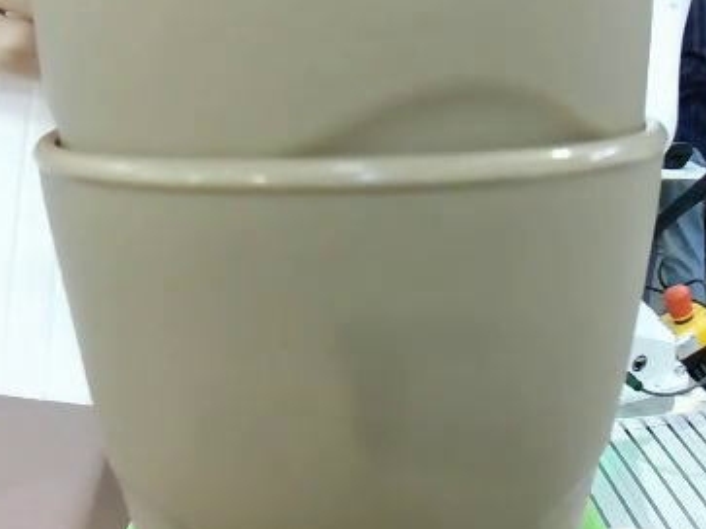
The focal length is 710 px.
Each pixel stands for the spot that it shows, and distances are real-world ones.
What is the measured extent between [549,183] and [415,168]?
0.52 inches

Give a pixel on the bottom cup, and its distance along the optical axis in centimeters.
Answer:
(347, 438), 7.3 centimeters

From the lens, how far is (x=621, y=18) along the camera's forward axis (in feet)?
0.217

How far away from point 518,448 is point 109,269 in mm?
50

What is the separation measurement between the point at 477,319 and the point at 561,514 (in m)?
0.040

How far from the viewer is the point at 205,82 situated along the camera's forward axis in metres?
0.061

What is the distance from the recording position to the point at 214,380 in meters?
0.072

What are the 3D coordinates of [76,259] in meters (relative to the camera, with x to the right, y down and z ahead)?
(-0.031, -0.001, 0.075)

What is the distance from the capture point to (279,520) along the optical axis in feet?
0.256

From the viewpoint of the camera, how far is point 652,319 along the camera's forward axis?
2.783 ft

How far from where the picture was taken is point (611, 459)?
0.725 meters

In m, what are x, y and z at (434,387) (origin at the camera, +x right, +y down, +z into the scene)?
(0.008, 0.013, 0.071)

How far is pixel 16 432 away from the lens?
498 mm

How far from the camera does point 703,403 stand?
82.5 cm

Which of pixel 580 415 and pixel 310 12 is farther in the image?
pixel 580 415

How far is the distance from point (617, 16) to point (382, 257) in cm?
3.5
